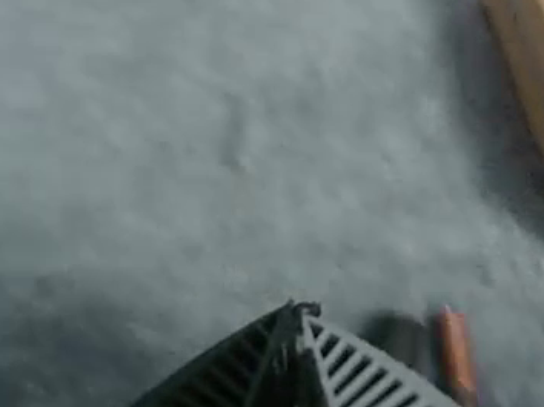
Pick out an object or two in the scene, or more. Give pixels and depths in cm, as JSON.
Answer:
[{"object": "sleeve", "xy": [398, 338], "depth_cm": 21.5}]

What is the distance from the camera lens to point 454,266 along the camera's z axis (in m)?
0.24

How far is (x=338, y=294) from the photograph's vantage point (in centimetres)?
24.1

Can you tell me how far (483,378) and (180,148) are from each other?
0.15 metres

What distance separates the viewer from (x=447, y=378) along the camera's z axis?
0.702 feet

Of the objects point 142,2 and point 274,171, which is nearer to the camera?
point 274,171

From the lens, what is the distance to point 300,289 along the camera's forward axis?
9.64 inches

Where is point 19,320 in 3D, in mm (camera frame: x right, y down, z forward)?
(-90, 42, 258)

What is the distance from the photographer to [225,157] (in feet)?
0.93

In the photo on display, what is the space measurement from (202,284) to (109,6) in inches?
6.65

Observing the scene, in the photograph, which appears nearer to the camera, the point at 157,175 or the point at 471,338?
the point at 471,338

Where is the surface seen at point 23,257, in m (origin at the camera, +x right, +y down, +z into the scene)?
(-0.094, 0.021, 0.273)

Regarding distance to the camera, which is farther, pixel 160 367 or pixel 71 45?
pixel 71 45

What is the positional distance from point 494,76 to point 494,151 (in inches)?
1.59

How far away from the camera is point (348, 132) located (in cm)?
28.1

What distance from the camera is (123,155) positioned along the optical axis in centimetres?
29.4

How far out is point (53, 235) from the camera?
27.6 cm

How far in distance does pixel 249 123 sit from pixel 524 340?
0.462 feet
